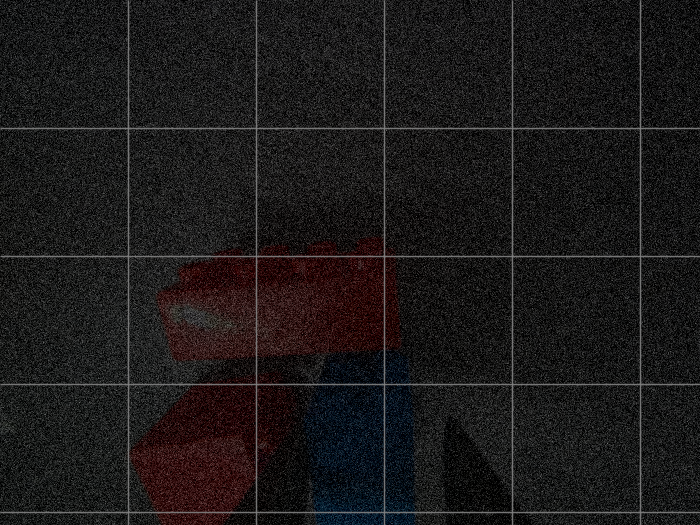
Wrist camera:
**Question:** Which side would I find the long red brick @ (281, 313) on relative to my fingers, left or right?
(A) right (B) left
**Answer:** B

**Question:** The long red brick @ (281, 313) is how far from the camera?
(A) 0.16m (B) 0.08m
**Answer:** B

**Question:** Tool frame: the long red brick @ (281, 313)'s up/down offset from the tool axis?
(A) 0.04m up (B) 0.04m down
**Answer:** A

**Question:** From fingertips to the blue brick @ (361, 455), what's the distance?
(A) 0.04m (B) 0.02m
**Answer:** B

